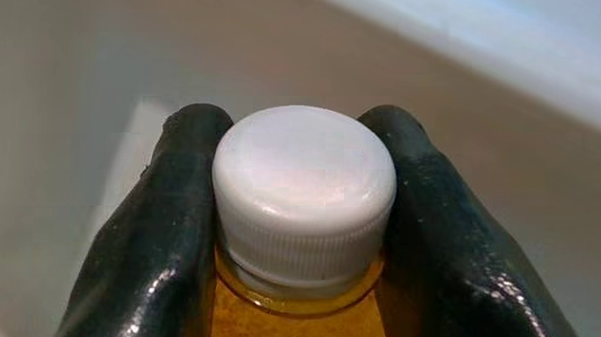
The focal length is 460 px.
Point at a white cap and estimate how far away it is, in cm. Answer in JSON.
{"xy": [304, 177], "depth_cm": 6.6}
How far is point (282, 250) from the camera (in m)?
0.062
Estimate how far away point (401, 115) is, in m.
0.086
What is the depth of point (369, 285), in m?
0.071
